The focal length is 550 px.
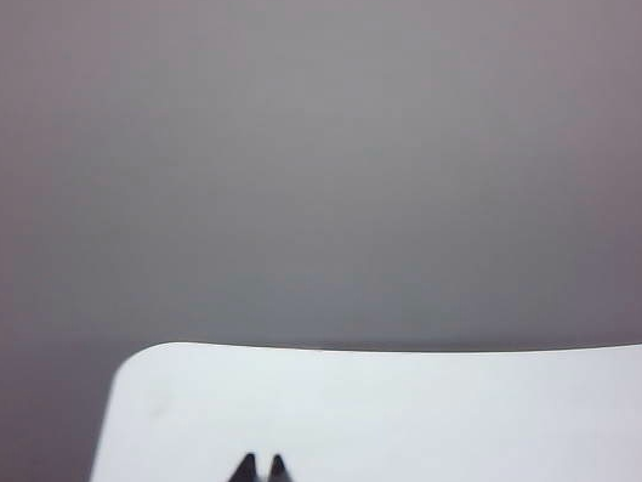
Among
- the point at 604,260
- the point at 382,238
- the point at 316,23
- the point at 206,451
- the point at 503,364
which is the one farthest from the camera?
the point at 604,260

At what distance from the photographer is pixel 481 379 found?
19.33 inches

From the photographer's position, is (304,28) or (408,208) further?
(408,208)

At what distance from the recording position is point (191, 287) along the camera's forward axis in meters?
0.84

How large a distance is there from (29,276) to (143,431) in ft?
1.64

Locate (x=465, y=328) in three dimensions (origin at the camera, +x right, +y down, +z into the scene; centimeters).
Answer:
(24.9, 15.1, 95.0)

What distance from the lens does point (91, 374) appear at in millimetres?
899

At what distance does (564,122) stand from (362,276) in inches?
14.44

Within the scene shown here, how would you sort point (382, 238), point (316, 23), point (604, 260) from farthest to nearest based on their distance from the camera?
1. point (604, 260)
2. point (382, 238)
3. point (316, 23)

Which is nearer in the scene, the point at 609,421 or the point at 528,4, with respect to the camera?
the point at 609,421

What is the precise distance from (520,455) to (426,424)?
0.234 feet

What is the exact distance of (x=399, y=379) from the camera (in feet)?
1.58

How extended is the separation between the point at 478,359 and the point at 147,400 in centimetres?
29.7

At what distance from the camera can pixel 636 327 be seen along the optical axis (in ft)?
3.26

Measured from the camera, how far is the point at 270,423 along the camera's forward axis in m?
0.42

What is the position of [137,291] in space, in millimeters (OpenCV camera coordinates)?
(-278, 78, 833)

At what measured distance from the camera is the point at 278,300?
0.88 m

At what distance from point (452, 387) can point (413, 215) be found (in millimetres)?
391

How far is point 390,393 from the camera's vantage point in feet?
1.52

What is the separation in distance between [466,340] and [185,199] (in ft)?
1.76

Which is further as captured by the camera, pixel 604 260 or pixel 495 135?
pixel 604 260

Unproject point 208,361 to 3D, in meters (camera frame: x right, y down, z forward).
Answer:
(-0.098, 0.105, 0.477)

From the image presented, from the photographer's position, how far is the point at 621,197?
2.831 ft
